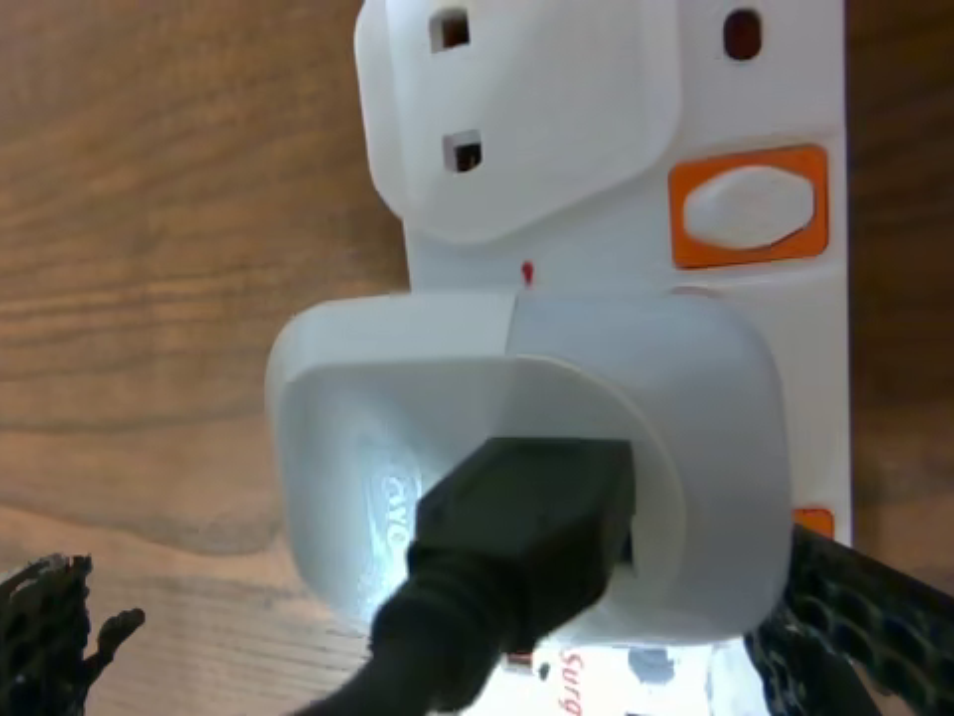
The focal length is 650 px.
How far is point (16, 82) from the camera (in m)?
0.176
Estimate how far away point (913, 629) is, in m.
0.063
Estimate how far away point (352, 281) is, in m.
0.145
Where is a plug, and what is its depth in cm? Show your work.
Position in the image: (519, 90)
Edge pixels: (364, 122), (676, 122)
Size in the image = 676 − 364 = 312 px
Physical size ≈ 4.6 cm
Distance from the camera = focal length × physical size / size in the image = 650 × 4.6 / 312 = 9.6 cm
